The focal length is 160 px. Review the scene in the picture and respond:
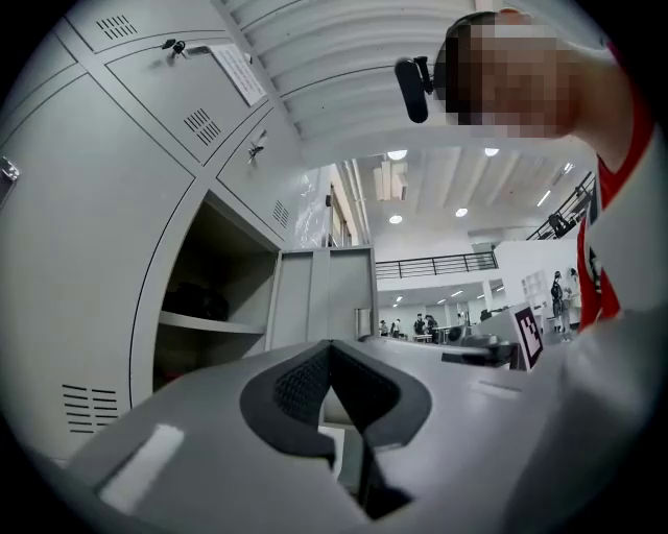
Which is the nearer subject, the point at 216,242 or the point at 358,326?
the point at 358,326

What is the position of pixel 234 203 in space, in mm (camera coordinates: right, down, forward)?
(-194, -123, 276)

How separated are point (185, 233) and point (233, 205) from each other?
0.12 m

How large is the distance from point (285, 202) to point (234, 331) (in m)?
0.39

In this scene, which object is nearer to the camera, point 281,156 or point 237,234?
point 237,234

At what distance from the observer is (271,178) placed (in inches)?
15.60

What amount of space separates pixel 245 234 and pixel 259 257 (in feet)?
0.50

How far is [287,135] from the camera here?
477 millimetres

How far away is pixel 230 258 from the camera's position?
0.53 m

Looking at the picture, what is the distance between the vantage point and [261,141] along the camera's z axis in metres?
0.34

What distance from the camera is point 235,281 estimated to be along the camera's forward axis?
503mm

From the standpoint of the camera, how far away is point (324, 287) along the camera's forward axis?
1.200 feet

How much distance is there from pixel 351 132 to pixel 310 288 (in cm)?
155.7

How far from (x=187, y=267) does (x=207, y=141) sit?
0.45m

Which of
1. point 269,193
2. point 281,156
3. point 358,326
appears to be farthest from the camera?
point 281,156

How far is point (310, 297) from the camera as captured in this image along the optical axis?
1.193ft

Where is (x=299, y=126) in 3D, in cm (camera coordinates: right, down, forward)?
(-32.7, -140.2, 127.3)

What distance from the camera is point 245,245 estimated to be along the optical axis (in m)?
0.41

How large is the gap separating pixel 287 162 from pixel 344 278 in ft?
1.46

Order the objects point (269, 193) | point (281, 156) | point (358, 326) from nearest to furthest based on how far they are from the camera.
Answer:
point (358, 326), point (269, 193), point (281, 156)

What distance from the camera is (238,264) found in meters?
0.52

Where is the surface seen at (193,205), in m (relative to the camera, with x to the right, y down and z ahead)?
(-0.216, -0.093, 0.192)

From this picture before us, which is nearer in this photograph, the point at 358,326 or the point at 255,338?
the point at 358,326
